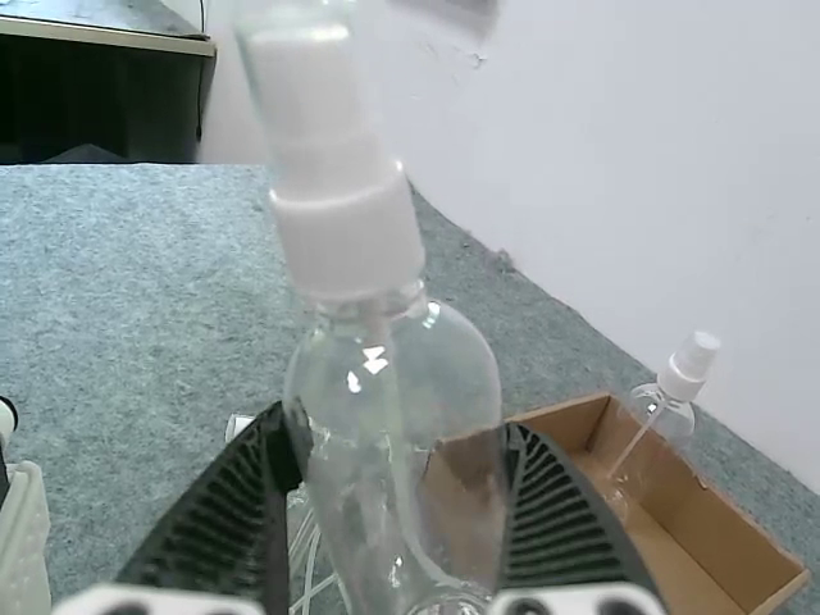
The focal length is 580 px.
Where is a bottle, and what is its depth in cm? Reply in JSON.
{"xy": [659, 409], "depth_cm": 34.2}
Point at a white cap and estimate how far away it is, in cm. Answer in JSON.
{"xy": [682, 378], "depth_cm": 32.2}
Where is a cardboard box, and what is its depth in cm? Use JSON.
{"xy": [713, 563], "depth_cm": 35.5}
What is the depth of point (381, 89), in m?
0.787
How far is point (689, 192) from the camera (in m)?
0.500
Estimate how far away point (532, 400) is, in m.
0.467
